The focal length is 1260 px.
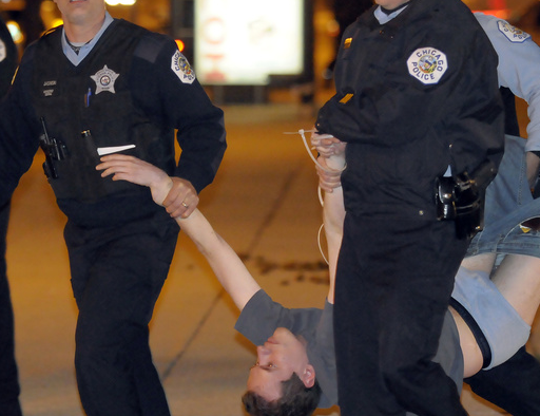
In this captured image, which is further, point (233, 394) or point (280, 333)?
point (233, 394)

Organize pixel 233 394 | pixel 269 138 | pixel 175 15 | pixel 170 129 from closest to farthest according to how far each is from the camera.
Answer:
pixel 170 129, pixel 233 394, pixel 269 138, pixel 175 15

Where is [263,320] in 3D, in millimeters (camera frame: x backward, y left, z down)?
(-4421, 24, 394)

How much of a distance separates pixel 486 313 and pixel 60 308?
14.5 ft

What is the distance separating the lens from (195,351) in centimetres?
718

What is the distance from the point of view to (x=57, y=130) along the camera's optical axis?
4421mm

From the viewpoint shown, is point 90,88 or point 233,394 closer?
point 90,88

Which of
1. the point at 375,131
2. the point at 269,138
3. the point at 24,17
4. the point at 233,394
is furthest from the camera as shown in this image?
the point at 24,17

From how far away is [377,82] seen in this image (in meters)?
3.91

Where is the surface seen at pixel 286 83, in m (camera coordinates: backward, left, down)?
(-19.45, -0.25, -1.91)

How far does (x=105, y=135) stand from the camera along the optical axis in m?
4.36

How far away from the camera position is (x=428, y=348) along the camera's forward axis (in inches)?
156

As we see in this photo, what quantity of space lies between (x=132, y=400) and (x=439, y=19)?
1.65 m

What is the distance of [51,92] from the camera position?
174 inches

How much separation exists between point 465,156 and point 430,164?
135mm

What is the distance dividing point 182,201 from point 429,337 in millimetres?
938

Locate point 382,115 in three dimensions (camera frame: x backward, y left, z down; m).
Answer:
(-3.84, -0.34, -0.28)

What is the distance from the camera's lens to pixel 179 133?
4.55 metres

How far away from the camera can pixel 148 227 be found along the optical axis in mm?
4408

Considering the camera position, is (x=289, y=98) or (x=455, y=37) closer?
(x=455, y=37)

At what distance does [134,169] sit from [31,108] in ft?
1.90

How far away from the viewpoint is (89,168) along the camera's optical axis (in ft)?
14.3

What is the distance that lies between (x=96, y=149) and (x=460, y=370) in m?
1.45
